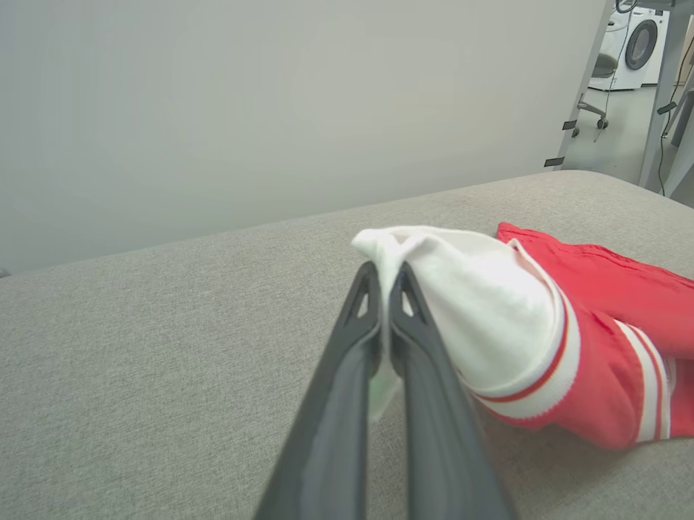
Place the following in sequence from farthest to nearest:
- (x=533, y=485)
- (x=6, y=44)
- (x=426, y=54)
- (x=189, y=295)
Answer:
1. (x=426, y=54)
2. (x=6, y=44)
3. (x=189, y=295)
4. (x=533, y=485)

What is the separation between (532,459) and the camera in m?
0.211

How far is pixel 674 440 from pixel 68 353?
1.444ft

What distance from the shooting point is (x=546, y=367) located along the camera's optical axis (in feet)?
0.372

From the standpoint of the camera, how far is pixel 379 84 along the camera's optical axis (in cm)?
61.5

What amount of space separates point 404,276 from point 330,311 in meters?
0.220

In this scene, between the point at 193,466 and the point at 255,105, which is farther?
the point at 255,105

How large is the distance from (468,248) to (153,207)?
62.5 centimetres

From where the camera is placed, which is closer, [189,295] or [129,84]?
[189,295]

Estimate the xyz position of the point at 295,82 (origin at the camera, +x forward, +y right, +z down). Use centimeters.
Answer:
(57.1, -8.4, -29.1)

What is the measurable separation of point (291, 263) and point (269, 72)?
35.7 centimetres

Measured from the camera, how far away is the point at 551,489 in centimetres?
19.8

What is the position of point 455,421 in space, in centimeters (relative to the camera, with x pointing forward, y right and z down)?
(6.0, 1.9, 2.8)

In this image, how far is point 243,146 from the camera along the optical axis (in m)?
0.604

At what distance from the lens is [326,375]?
0.225 feet

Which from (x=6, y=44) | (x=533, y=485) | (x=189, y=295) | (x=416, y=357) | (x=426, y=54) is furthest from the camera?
(x=426, y=54)

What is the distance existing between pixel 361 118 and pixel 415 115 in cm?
11.3

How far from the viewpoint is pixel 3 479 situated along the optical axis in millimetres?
205

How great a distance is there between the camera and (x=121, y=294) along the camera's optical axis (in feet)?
1.106

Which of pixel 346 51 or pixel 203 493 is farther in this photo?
pixel 346 51

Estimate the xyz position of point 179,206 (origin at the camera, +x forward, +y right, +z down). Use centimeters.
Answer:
(62.9, -29.0, -9.5)

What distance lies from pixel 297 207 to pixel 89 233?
13.84 inches

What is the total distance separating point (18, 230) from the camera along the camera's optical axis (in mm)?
571
